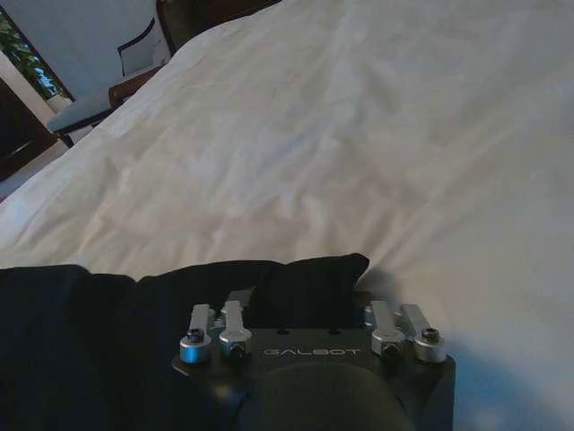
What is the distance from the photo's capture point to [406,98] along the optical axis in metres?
0.351

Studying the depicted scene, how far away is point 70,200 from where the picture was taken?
47.9 centimetres

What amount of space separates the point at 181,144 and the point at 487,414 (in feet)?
1.504

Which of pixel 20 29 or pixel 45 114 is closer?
pixel 20 29

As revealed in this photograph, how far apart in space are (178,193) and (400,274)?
0.964 ft

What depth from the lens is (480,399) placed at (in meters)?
0.146

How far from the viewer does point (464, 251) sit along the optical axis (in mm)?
194

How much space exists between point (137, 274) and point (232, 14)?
9.279 feet

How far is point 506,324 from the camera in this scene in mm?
158

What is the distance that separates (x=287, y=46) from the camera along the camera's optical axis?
0.664 m

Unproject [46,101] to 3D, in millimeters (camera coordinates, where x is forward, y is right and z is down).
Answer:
(4715, -3210, -1577)

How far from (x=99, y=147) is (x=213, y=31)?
2.861 feet

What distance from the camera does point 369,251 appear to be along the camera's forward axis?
8.98 inches

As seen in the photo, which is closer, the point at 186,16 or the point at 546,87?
the point at 546,87

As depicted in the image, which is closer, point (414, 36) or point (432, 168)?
point (432, 168)

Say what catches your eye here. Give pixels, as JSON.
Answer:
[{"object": "clothes", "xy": [117, 333]}]

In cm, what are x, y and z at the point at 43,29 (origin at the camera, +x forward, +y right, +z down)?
(351.9, -242.0, -191.0)

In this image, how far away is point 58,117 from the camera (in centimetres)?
332.6
